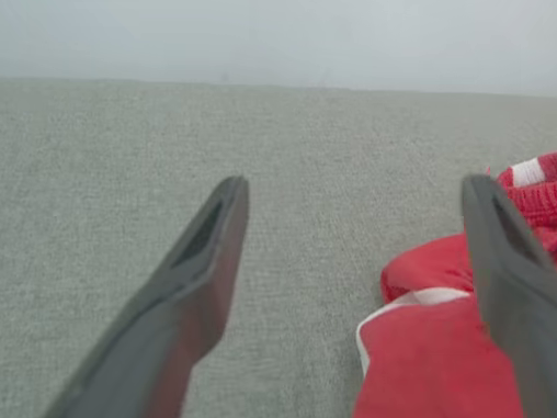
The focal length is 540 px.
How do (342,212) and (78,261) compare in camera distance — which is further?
(342,212)

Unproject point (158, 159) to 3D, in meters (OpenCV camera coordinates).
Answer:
(-0.064, -0.027, 0.298)

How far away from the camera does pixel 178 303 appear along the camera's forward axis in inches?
3.23

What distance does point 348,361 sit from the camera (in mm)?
212

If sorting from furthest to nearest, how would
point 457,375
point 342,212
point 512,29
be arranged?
point 512,29 > point 342,212 > point 457,375

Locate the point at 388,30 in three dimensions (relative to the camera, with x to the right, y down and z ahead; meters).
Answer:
(0.116, -0.190, 0.541)

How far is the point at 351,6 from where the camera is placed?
51.7cm

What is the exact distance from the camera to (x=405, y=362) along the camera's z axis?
0.168 m

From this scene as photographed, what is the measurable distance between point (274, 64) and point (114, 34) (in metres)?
0.154

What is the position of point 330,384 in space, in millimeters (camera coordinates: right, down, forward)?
(20, 67, 205)

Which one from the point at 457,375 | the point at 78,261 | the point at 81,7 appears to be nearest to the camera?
the point at 457,375

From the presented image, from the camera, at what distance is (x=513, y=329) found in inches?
3.07

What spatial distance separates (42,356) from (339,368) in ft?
0.356

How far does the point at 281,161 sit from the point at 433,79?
13.82 inches

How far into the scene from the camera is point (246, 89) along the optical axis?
395 millimetres

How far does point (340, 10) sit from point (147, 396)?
50.8 centimetres

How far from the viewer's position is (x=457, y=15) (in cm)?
54.2

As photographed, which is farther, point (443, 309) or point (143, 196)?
point (143, 196)

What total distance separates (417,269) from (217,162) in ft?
0.440

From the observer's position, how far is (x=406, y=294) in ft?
0.658

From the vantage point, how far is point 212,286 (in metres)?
0.087
